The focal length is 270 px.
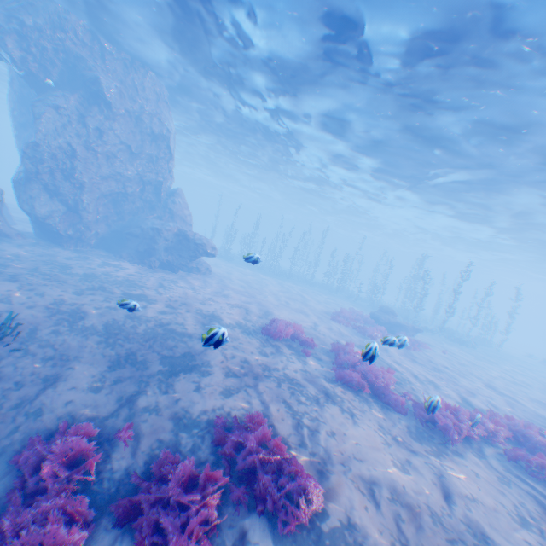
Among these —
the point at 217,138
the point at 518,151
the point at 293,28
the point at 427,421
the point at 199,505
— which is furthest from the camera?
the point at 217,138

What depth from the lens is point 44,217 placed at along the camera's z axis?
15.3 m

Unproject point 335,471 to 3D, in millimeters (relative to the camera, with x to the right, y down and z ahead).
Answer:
(1293, 4090, 5629)

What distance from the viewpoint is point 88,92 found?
16250 millimetres

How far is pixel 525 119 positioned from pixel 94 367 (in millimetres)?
19343

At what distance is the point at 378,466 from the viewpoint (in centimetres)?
616

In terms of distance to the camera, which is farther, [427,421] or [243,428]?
[427,421]

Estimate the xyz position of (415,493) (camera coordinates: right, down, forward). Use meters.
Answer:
(2.98, 4.60, 5.70)

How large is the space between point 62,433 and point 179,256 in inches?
571

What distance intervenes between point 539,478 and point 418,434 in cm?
328

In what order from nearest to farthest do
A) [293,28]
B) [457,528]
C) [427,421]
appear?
[457,528]
[427,421]
[293,28]

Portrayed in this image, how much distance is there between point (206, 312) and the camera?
42.0ft

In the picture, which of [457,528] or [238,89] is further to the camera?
[238,89]

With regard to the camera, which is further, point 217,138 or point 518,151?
point 217,138

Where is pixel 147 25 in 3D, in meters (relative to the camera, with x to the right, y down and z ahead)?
(-6.49, -12.77, 14.07)

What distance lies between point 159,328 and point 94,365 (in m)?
2.65

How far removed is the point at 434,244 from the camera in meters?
50.9

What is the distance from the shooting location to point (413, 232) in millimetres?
46000

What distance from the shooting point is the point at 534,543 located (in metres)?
5.39

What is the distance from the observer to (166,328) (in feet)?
32.8

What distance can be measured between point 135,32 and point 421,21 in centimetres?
1465

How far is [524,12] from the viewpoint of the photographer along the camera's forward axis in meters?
8.04

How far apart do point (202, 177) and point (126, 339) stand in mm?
55562
